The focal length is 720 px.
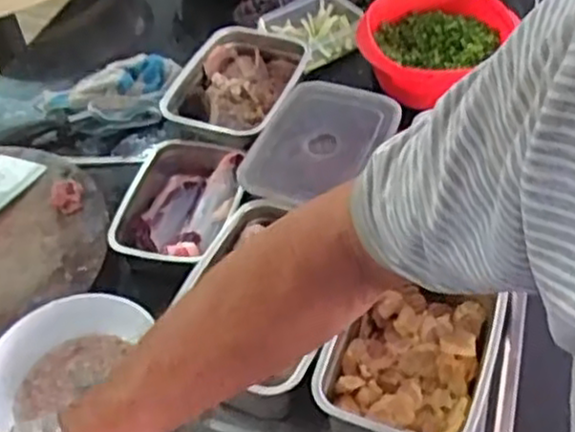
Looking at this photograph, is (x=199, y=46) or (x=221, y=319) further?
(x=199, y=46)

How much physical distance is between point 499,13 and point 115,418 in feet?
2.942

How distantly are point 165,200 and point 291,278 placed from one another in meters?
0.488

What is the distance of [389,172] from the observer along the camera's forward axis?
39.8 centimetres

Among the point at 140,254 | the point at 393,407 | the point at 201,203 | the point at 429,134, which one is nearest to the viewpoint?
the point at 429,134

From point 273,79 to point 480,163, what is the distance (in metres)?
0.704

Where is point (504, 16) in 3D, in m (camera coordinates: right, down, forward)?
(0.344, -0.315, 1.102)

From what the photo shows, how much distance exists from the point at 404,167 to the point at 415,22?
0.724m

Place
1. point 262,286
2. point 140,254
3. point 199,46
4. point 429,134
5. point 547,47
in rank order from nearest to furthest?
point 547,47 → point 429,134 → point 262,286 → point 140,254 → point 199,46

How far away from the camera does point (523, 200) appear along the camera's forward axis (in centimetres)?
28.2

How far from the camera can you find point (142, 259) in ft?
2.629

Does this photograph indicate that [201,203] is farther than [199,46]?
No

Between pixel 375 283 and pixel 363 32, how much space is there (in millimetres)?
617

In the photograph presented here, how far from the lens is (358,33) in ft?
3.289

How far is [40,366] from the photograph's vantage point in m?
0.736

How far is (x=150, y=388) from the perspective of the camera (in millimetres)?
451

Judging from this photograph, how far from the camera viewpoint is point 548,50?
274mm

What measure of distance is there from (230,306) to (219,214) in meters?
0.426

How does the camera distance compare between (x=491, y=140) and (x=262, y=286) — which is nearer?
(x=491, y=140)

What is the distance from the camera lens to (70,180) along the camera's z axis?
2.892ft

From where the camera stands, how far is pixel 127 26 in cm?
134.6

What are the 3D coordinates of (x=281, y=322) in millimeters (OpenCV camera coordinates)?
(-3, 65, 451)

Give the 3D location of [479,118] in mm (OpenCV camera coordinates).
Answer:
(86, -44, 317)
